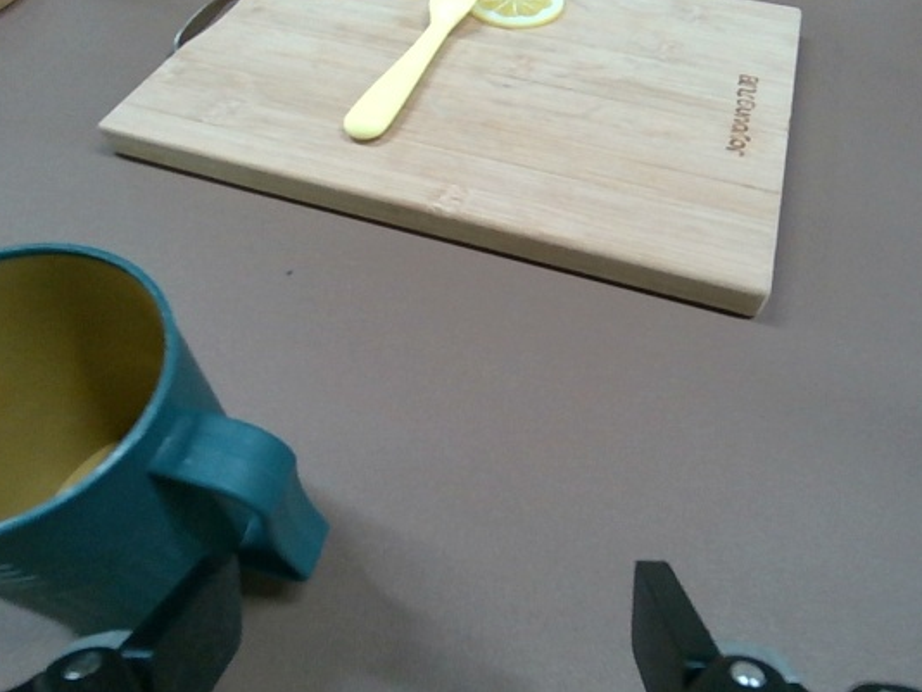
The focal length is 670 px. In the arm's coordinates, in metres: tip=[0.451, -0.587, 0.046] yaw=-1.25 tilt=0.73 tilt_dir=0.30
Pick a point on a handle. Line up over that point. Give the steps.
Handle: at (223, 456)
Going straight down, the gripper lands at: (445, 649)
Gap right in the image ≈ -0.049 m
Gap up in the image ≈ 0.025 m
Image right, in the arm's axes = (cos(yaw), sin(yaw)) = (cos(-1.25), sin(-1.25)) = (0.315, -0.949)
Image up, in the arm's axes = (-sin(yaw), cos(yaw)) = (0.949, 0.315)
Move = gap right × image right + gap up × image up = -0.049 × (0.315, -0.949) + 0.025 × (0.949, 0.315) = (0.008, 0.054) m
Target = tip + move = (0.451, -0.587) + (0.008, 0.054) = (0.459, -0.533) m
Distance to move = √(0.008² + 0.054²) = 0.055 m
Lined up to begin with (within 0.02 m)? 0.055 ≥ 0.02, so no
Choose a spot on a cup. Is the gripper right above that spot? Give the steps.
Cup: at (38, 530)
Going straight down, the gripper lands at: (445, 649)
Gap right in the image ≈ -0.081 m
Gap up in the image ≈ 0.004 m
Image right, in the arm's axes = (cos(yaw), sin(yaw)) = (cos(-1.25), sin(-1.25)) = (0.315, -0.949)
Image up, in the arm's axes = (-sin(yaw), cos(yaw)) = (0.949, 0.315)
Move = gap right × image right + gap up × image up = -0.081 × (0.315, -0.949) + 0.004 × (0.949, 0.315) = (-0.022, 0.078) m
Target = tip + move = (0.451, -0.587) + (-0.022, 0.078) = (0.429, -0.509) m
Distance to move = √((-0.022)² + 0.078²) = 0.081 m
Lined up (within 0.02 m)? 0.081 ≥ 0.02, so no
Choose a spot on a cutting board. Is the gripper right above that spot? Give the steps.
Cutting board: at (603, 142)
Going straight down, the gripper lands at: (445, 649)
Gap right in the image ≈ 0.075 m
Gap up in the image ≈ 0.228 m
Image right, in the arm's axes = (cos(yaw), sin(yaw)) = (cos(-1.25), sin(-1.25)) = (0.315, -0.949)
Image up, in the arm's axes = (-sin(yaw), cos(yaw)) = (0.949, 0.315)
Move = gap right × image right + gap up × image up = 0.075 × (0.315, -0.949) + 0.228 × (0.949, 0.315) = (0.240, 0.001) m
Target = tip + move = (0.451, -0.587) + (0.240, 0.001) = (0.691, -0.586) m
Distance to move = √(0.240² + 0.001²) = 0.240 m
Lined up (within 0.02 m)? 0.240 ≥ 0.02, so no
